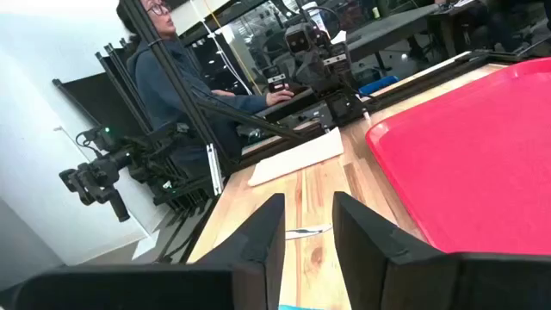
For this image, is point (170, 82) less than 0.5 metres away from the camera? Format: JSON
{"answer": false}
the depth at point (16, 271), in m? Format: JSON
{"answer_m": 2.223}
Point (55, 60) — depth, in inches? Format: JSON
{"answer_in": 94.6}
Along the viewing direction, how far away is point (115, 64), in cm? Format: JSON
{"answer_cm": 230.0}
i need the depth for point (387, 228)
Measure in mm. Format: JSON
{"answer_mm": 72}
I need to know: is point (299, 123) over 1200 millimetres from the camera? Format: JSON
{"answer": false}
